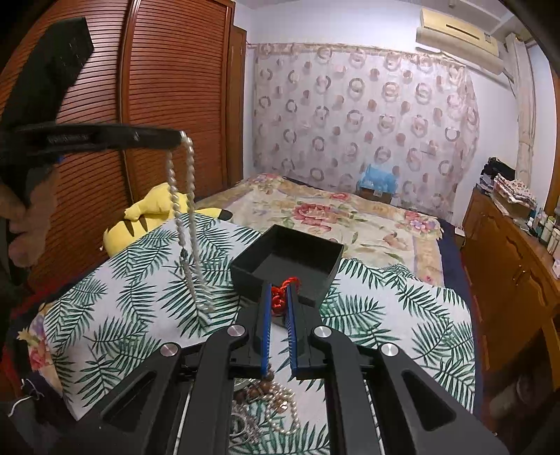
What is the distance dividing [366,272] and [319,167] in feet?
6.331

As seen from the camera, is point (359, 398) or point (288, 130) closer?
point (359, 398)

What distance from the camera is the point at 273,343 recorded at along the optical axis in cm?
25.0

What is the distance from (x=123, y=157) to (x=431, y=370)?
1.236 meters

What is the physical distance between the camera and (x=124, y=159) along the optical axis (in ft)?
2.517

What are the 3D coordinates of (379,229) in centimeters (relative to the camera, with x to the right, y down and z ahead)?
(54.2, -3.5, 107.9)

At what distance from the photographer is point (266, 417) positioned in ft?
0.547

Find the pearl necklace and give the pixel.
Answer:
(192, 209)

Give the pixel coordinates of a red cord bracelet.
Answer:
(284, 291)

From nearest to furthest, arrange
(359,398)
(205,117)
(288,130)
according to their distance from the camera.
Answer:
(359,398), (205,117), (288,130)

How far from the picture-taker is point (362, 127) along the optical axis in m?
1.731

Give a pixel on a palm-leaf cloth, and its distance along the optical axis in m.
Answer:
(123,315), 0.258 m

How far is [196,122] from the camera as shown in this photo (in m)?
1.078

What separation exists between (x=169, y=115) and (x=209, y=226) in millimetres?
843

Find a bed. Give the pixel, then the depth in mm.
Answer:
(333, 216), 1184 mm

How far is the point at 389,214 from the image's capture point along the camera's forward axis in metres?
1.220

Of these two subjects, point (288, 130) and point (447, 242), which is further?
point (288, 130)

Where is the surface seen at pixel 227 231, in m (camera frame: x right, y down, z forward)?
(-0.113, -0.011, 0.469)

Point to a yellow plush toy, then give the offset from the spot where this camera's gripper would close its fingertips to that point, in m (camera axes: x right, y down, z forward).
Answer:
[151, 216], offset (-0.480, -0.109, 0.576)

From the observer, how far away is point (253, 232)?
18.28 inches

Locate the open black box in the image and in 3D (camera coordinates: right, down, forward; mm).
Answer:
[287,258], at (16, 41, 391)

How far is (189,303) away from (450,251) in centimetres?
125.2

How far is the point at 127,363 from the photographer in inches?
7.65
